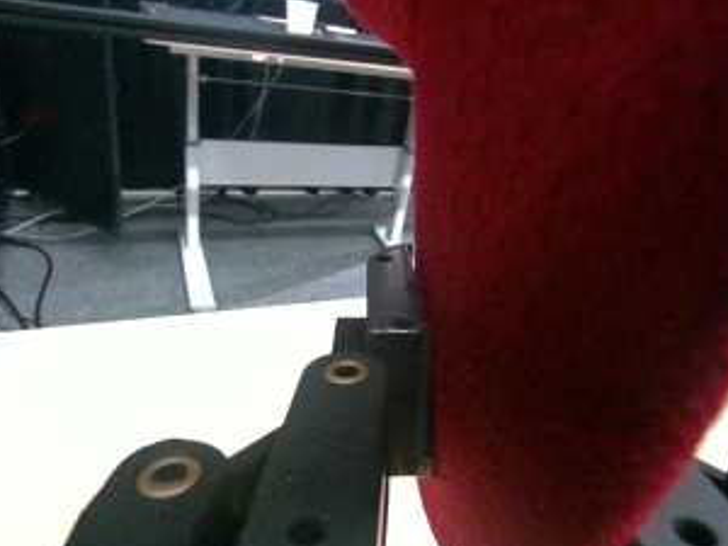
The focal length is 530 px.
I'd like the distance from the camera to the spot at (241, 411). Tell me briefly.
41.2 cm, roughly.
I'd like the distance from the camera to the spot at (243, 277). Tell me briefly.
161.8 cm, roughly.
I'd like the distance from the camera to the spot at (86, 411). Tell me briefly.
38.6 cm, roughly.
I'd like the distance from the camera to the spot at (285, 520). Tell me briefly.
5.2 cm, roughly.
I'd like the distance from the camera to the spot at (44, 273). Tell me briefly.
149.7 cm, roughly.
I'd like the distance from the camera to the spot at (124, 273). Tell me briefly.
156.2 cm, roughly.
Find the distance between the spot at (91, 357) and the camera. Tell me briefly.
Depth: 43.3 cm.
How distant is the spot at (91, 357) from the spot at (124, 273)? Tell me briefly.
My estimate is 122.8 cm.
